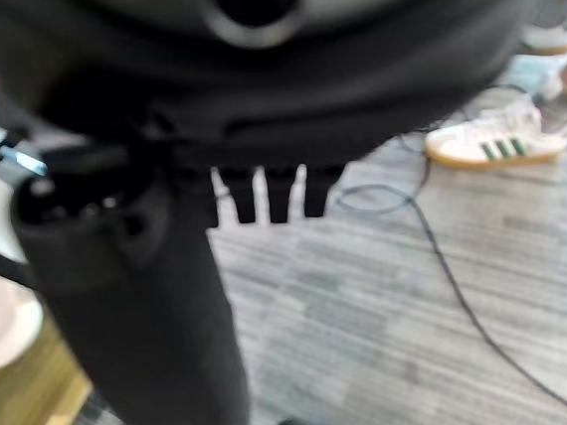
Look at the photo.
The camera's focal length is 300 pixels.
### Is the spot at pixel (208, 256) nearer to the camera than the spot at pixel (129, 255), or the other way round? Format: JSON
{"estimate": "spot at pixel (129, 255)"}

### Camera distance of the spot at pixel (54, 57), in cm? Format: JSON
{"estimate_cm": 5.3}

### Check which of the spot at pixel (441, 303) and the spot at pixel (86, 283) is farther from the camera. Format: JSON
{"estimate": "spot at pixel (441, 303)"}

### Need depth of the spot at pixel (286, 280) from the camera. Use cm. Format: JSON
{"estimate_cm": 63.4}

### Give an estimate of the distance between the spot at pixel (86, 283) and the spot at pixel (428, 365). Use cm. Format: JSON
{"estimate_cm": 56.9}

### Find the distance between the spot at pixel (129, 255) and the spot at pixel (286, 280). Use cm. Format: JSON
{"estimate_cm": 57.5}

